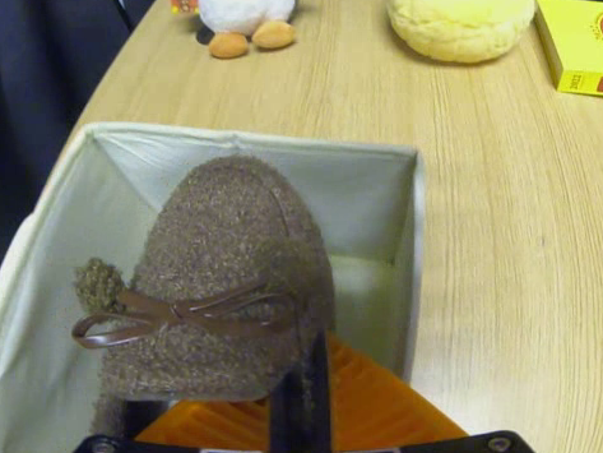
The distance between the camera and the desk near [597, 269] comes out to 306mm.
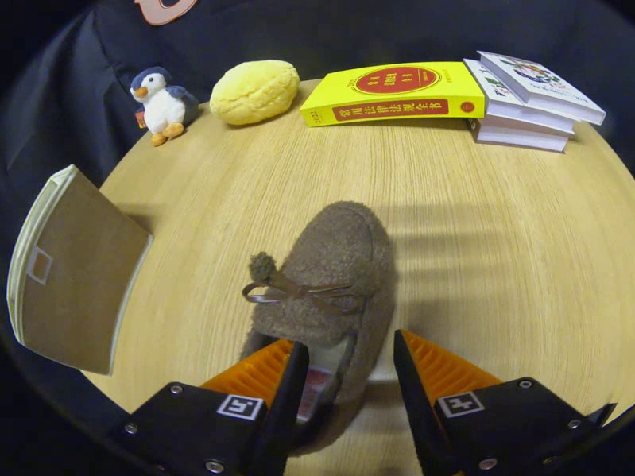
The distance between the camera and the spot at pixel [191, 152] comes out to 435mm.
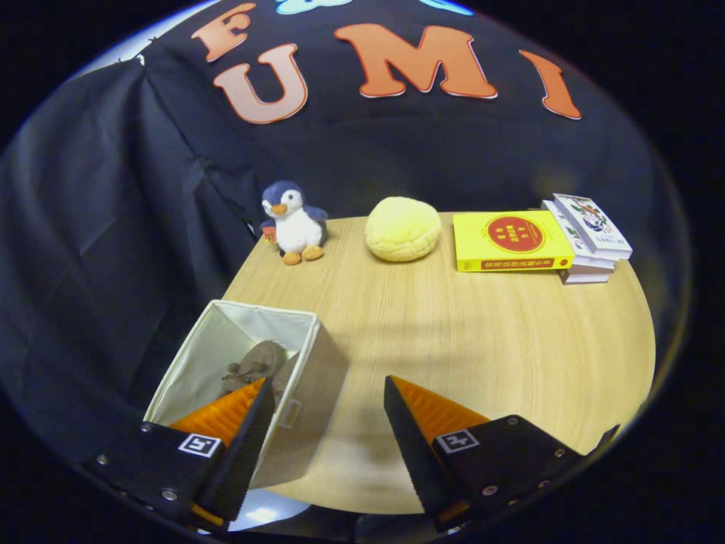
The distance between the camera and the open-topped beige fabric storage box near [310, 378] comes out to 252mm.
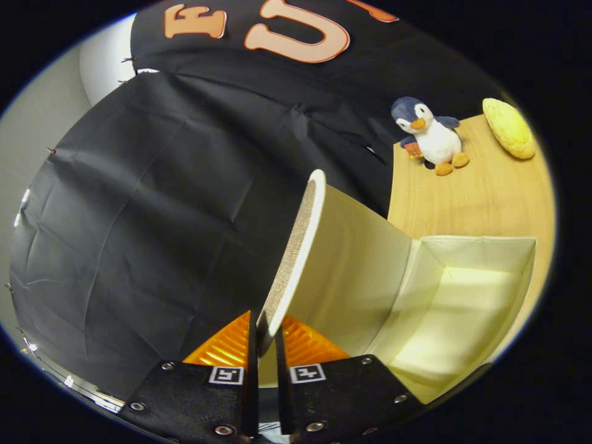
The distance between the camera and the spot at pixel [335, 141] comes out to 821mm.
